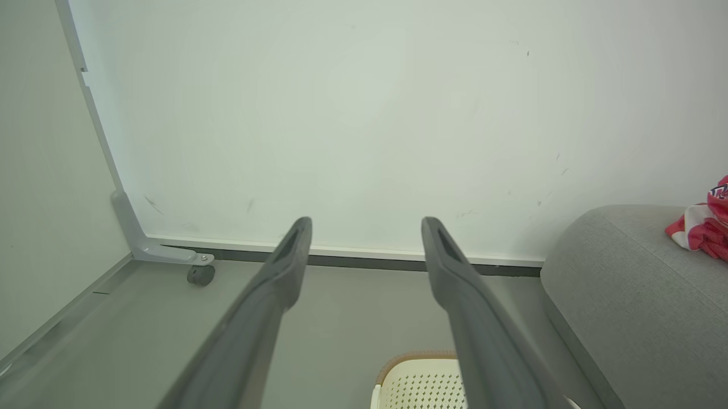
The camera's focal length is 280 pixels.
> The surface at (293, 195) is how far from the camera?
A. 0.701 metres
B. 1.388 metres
A
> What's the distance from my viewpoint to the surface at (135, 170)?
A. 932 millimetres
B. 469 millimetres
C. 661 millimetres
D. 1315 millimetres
C
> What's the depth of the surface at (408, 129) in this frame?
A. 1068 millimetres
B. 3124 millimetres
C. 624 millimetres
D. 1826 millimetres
C
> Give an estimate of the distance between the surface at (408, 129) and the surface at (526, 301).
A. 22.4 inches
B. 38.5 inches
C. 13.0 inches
A
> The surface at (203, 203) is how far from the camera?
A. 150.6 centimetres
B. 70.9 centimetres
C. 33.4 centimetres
B
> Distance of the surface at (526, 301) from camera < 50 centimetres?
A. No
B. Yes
A
